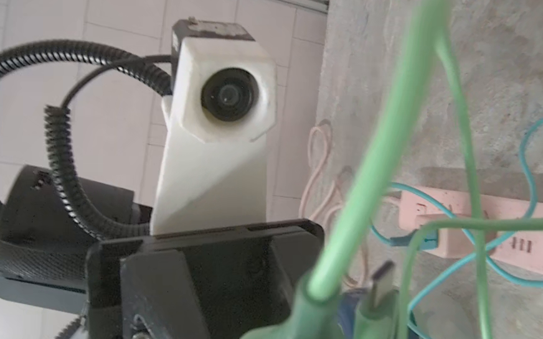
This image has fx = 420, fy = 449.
> Which of these two is further from the camera: the surface at (342, 137), the surface at (533, 194)?
the surface at (342, 137)
> Which of these two is further from the camera: the surface at (274, 16), the surface at (253, 147)?
the surface at (274, 16)
> How far is the surface at (88, 300) from me, looking through this camera in inches?
around 7.3 inches
> How far does the surface at (194, 229) lie from the point of view of this shot in inches?
around 8.0 inches
> From the viewpoint of this shot, is the surface at (519, 321) under 6 inches away? Answer yes or no.
no
